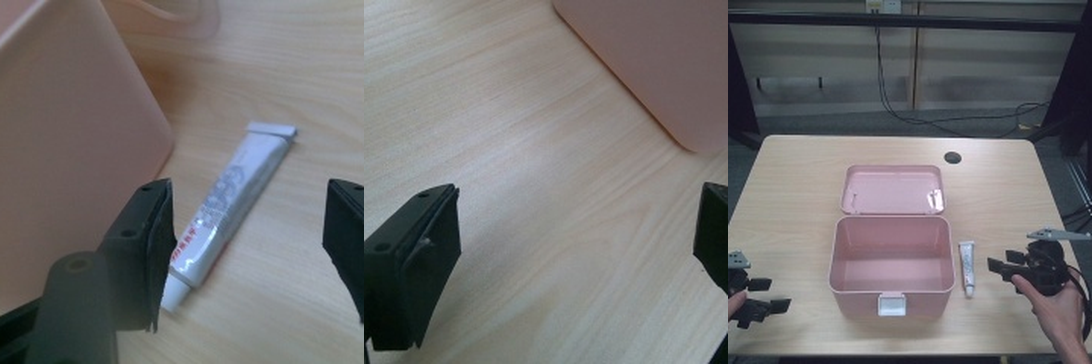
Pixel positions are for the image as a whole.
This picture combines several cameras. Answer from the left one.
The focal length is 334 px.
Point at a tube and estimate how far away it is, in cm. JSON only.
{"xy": [227, 207], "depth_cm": 19.0}
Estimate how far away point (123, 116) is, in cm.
18.9
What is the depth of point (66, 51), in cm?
14.5
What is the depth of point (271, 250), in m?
0.191
